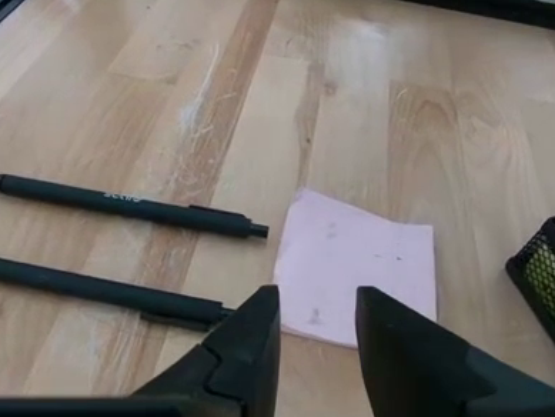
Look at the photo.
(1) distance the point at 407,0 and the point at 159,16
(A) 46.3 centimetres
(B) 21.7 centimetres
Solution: B
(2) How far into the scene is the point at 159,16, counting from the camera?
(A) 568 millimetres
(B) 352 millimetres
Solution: B
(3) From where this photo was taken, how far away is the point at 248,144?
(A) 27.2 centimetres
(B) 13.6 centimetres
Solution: A
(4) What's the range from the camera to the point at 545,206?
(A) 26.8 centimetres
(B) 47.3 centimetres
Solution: A
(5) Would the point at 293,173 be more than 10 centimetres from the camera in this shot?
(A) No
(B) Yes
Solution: B
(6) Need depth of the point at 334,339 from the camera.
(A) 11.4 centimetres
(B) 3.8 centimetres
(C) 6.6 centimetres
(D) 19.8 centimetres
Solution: D
